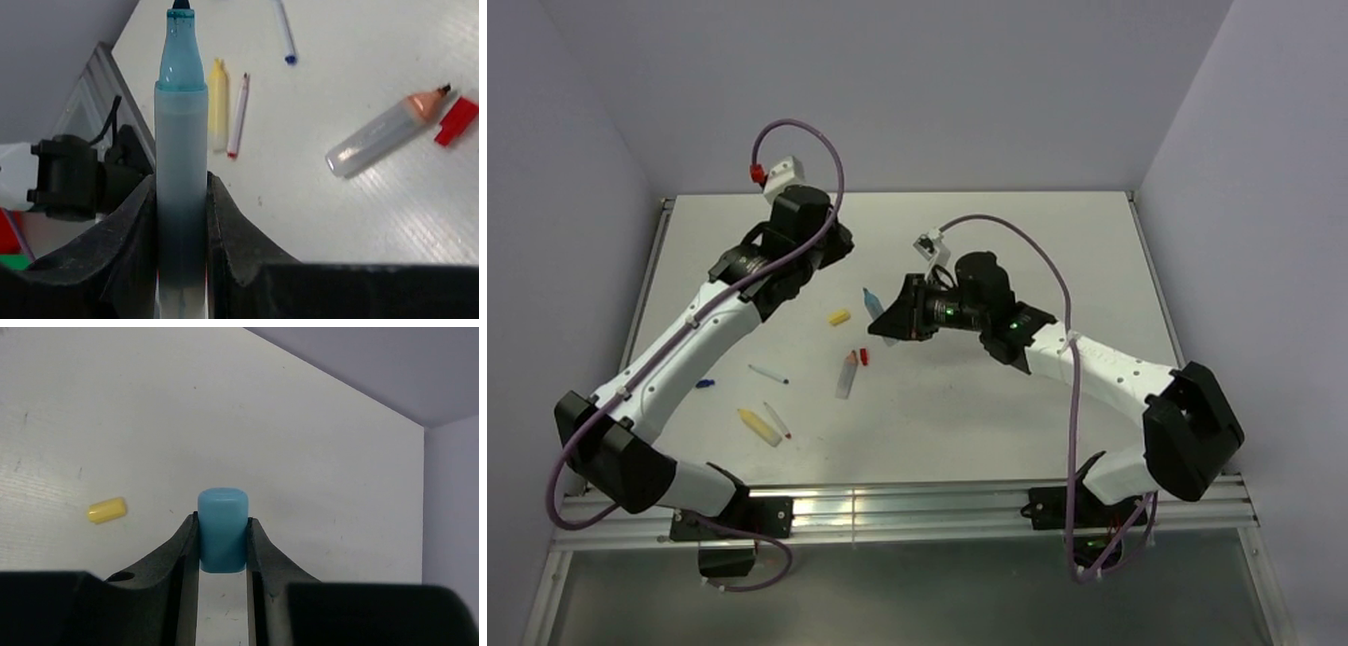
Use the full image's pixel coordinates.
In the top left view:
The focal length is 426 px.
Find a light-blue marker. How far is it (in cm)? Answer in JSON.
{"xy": [180, 146], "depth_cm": 11.1}
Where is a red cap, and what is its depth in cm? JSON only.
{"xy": [456, 120], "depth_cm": 27.3}
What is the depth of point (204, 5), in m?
0.521
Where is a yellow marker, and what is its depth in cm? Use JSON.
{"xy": [219, 103], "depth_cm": 45.6}
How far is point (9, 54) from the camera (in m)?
0.664
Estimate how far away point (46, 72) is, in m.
0.714
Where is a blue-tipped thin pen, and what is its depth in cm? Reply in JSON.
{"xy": [281, 27], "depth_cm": 41.3}
